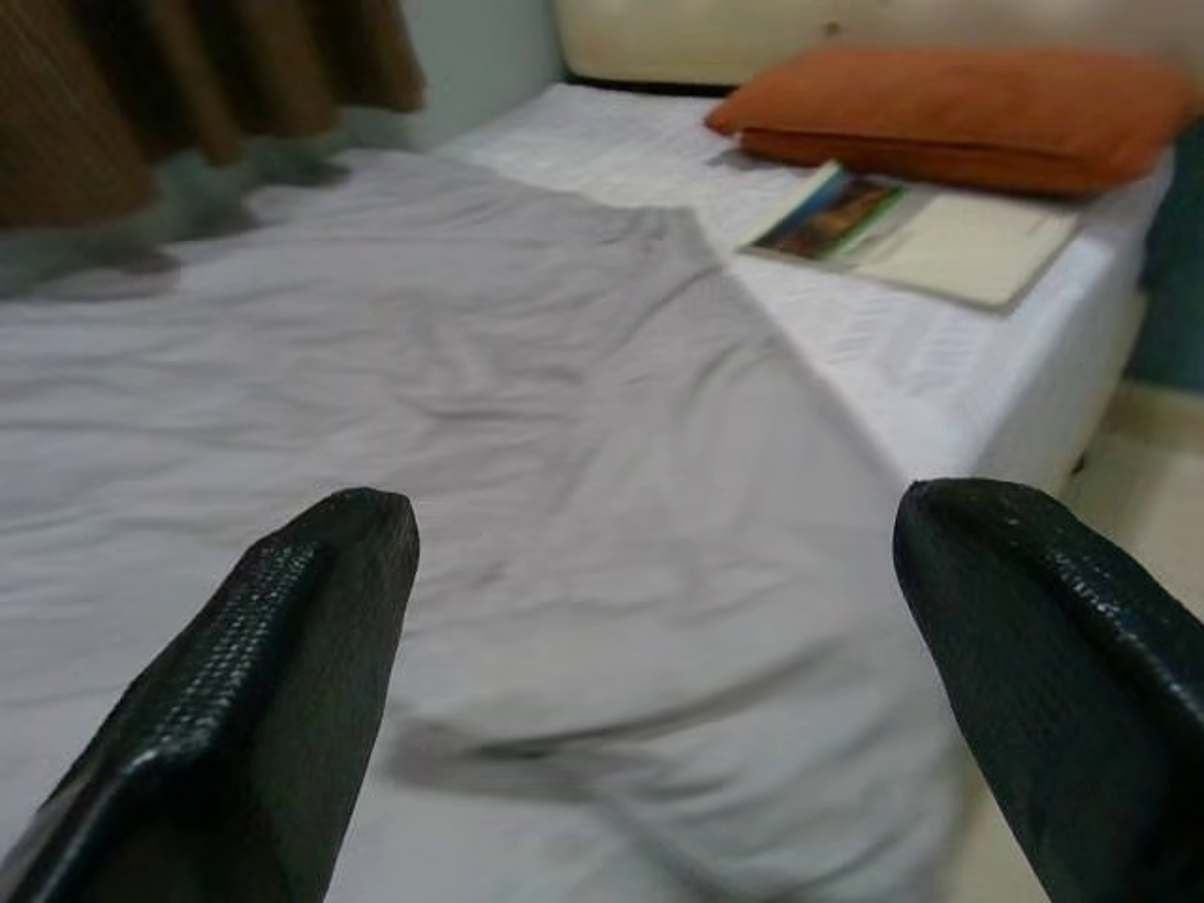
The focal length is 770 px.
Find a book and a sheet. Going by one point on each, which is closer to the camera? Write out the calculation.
Book: pixel (892, 236), depth ~ 78.5 cm
Sheet: pixel (960, 390), depth ~ 59.7 cm
Depths: 59.7 < 78.5
Closer to the camera: sheet
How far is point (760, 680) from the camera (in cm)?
37.5
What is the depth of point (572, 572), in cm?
43.6
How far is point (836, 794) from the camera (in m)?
0.363
